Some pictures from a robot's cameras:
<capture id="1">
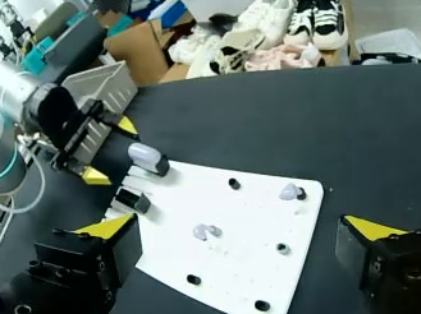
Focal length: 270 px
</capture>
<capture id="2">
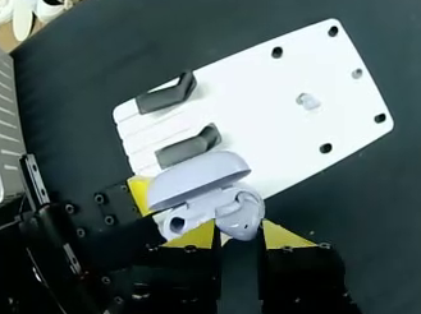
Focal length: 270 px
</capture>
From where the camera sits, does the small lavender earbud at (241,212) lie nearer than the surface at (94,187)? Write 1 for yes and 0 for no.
1
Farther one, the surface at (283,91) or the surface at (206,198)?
The surface at (283,91)
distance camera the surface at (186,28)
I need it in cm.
30.4 cm
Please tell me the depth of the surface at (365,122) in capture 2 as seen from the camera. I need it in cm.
27.2 cm
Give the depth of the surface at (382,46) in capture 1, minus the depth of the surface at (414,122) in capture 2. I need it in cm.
96.1 cm
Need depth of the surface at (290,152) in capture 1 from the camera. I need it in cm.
31.5 cm
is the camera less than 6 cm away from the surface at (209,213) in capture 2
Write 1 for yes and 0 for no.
0
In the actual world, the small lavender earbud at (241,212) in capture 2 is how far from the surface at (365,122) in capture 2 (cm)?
23.9 cm
